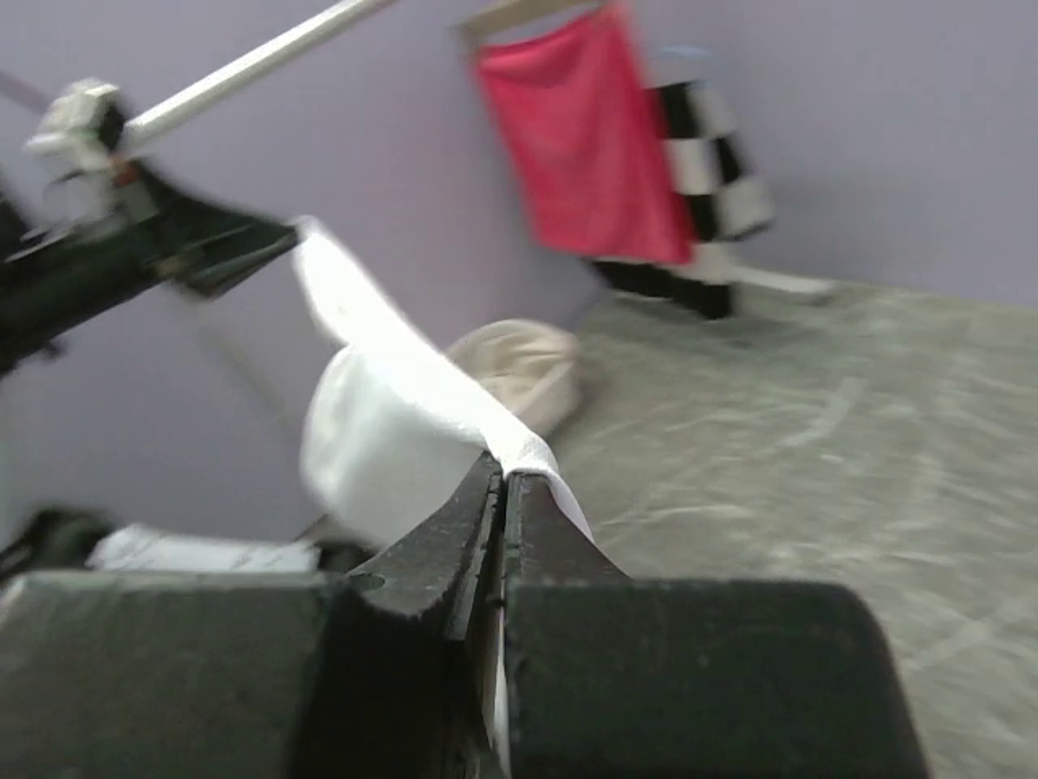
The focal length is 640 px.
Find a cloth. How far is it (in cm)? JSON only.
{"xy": [578, 120], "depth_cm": 75.4}
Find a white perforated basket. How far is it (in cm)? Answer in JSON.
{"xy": [521, 357], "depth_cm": 87.3}
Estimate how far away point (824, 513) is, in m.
0.619
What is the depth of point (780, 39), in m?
0.723
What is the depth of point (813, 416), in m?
0.716
